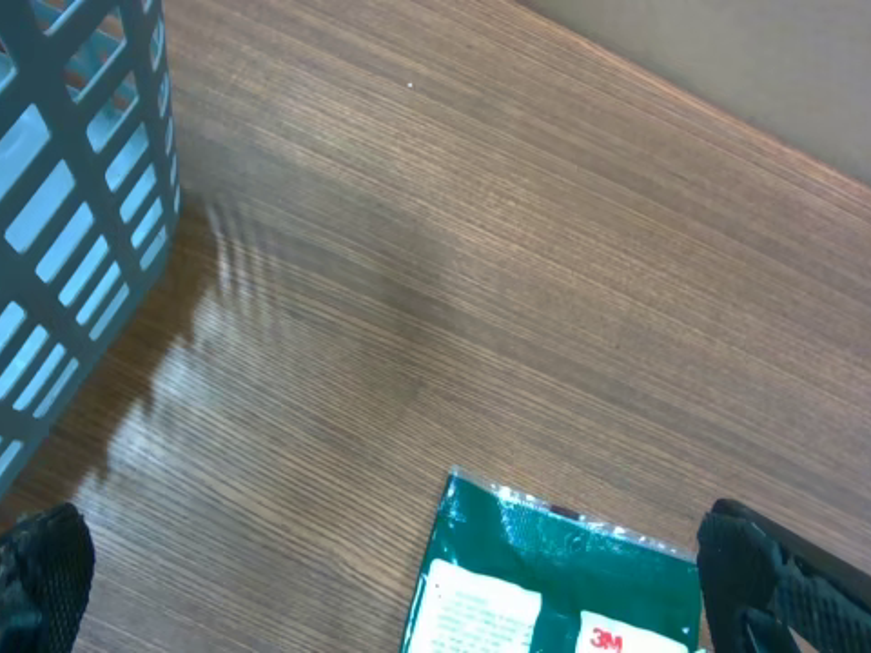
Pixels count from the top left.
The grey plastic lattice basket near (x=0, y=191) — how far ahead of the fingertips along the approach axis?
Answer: 2.9 inches
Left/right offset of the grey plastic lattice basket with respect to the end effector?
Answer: left: 3.9 inches
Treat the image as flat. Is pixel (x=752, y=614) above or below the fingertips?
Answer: below
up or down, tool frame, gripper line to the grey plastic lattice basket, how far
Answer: up: 1.5 inches
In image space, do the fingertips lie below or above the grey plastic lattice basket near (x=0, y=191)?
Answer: below
